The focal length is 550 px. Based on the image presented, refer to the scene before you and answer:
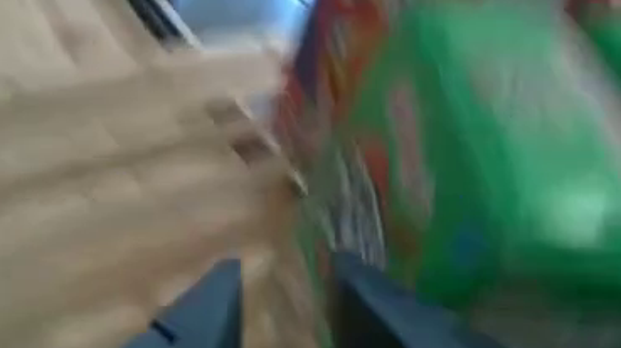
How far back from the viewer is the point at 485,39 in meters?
0.134

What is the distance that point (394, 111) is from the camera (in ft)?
0.482

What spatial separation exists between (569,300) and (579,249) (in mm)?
14

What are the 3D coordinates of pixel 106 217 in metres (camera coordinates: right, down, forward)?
(-0.080, 0.017, 0.206)

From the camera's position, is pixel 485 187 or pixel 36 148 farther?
pixel 36 148

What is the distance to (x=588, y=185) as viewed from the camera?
0.111m

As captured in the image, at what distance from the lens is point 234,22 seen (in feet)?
7.445

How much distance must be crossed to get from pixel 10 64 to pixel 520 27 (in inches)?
18.78

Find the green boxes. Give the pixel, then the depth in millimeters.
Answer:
[530, 163], 112 millimeters

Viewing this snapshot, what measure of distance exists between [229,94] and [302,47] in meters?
0.063

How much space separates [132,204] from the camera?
8.42 inches

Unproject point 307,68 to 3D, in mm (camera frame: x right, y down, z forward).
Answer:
(-2, -44, 230)

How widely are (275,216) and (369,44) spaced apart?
8.2 centimetres

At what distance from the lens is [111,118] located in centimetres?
24.3

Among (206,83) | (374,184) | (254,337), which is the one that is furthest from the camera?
(206,83)

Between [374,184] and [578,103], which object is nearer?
[578,103]

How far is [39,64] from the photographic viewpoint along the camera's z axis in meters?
0.490

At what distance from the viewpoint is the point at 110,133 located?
23.6cm
